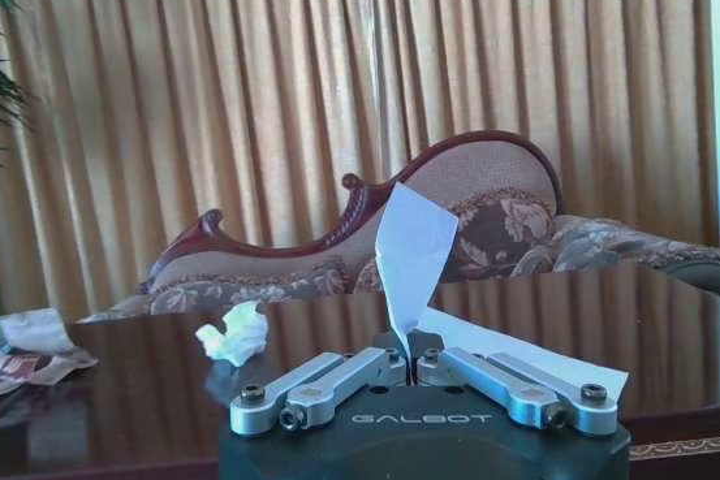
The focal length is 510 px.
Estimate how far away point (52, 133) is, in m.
2.477
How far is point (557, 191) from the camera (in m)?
1.992
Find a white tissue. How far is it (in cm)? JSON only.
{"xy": [245, 338], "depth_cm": 59.0}
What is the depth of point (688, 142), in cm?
249.9
